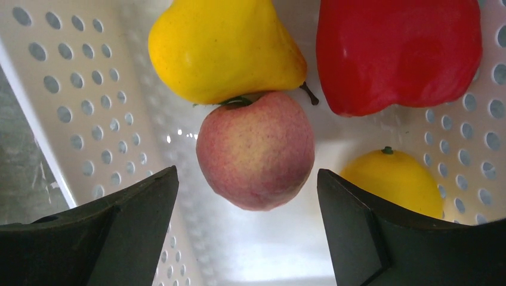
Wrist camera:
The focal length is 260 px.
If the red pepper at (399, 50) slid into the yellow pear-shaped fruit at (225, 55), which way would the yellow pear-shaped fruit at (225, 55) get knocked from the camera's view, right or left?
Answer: left
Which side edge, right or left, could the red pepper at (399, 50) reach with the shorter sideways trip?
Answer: right
